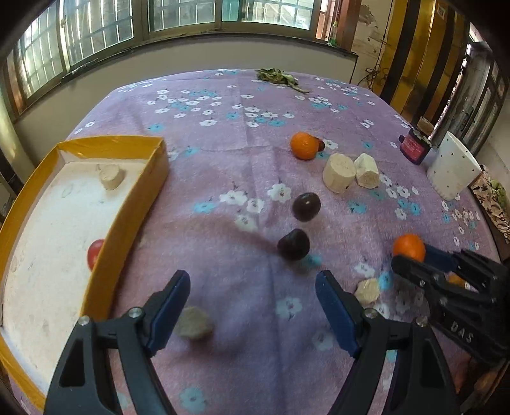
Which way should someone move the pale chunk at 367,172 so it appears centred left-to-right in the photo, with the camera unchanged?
Left
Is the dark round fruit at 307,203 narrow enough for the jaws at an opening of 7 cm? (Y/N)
Y
